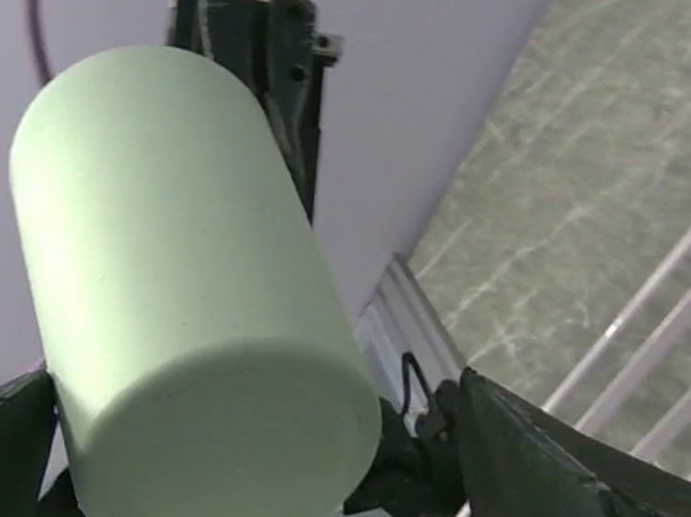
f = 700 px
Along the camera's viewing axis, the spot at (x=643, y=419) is 487 mm out.
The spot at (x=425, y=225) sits 796 mm from the camera.
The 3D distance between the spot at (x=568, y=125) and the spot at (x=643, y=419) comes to 261 mm.
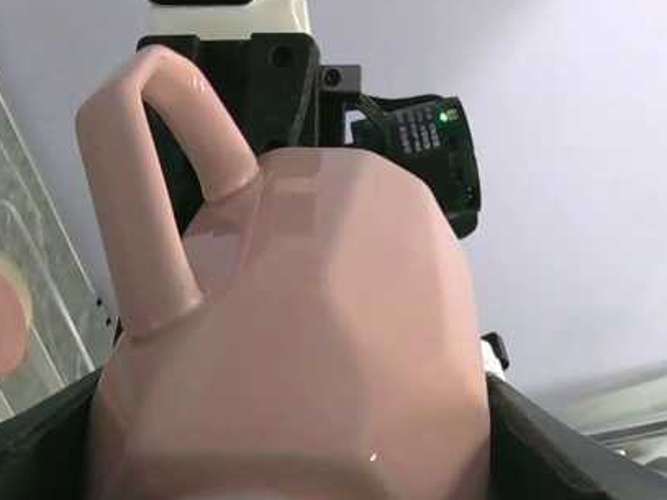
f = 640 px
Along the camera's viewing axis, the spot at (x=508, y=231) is 845 mm out.
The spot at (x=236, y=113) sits 217 mm from the camera.
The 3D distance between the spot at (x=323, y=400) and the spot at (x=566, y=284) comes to 842 mm.
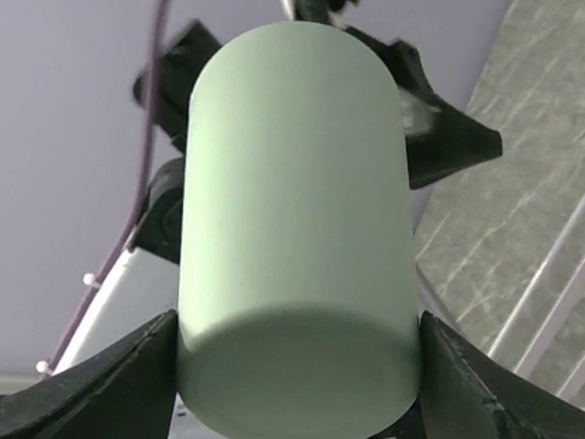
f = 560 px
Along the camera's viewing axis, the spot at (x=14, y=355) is 812 mm out.
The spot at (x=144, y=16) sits 638 mm from the camera.
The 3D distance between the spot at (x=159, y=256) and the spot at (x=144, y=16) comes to 338 mm.
